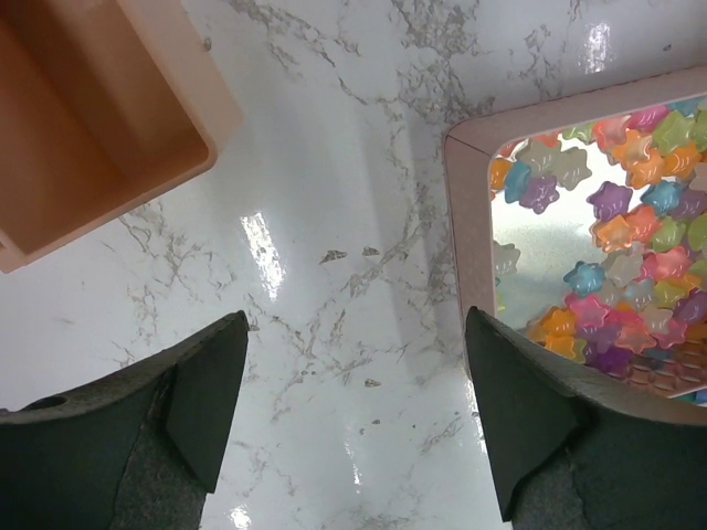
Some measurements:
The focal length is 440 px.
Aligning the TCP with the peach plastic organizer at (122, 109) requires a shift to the left.
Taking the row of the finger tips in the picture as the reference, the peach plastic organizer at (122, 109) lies above it.
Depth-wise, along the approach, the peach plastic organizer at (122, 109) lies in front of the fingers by 89 mm.
